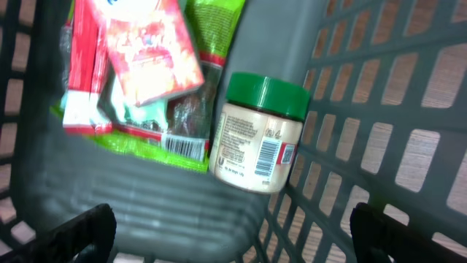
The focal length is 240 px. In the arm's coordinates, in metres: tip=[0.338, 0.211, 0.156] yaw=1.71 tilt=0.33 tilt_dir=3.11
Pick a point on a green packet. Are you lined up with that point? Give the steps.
Green packet: pixel (122, 143)
Spot straight below the gripper: (226, 164)
Gap right in the image ≈ -0.089 m
Gap up in the image ≈ 0.007 m
Image right, in the arm's axes = (cos(yaw), sin(yaw)) = (cos(1.71), sin(1.71)) = (-0.139, 0.990)
Image up, in the arm's axes = (-sin(yaw), cos(yaw)) = (-0.990, -0.139)
Move = gap right * image right + gap up * image up = -0.089 * (-0.139, 0.990) + 0.007 * (-0.990, -0.139) = (0.005, -0.089) m
Target = tip + move = (0.338, 0.211) + (0.005, -0.089) = (0.343, 0.122) m
Distance to move = sqrt(0.005^2 + (-0.089)^2) = 0.089 m
Lined up (within 0.02 m)? 0.089 >= 0.02, so no
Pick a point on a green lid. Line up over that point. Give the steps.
Green lid: pixel (260, 91)
Spot straight below the gripper: (226, 164)
Gap right in the image ≈ 0.022 m
Gap up in the image ≈ 0.051 m
Image right, in the arm's axes = (cos(yaw), sin(yaw)) = (cos(1.71), sin(1.71)) = (-0.139, 0.990)
Image up, in the arm's axes = (-sin(yaw), cos(yaw)) = (-0.990, -0.139)
Move = gap right * image right + gap up * image up = 0.022 * (-0.139, 0.990) + 0.051 * (-0.990, -0.139) = (-0.054, 0.015) m
Target = tip + move = (0.338, 0.211) + (-0.054, 0.015) = (0.284, 0.226) m
Distance to move = sqrt((-0.054)^2 + 0.015^2) = 0.056 m
Lined up to begin with (within 0.02 m)? 0.056 >= 0.02, so no
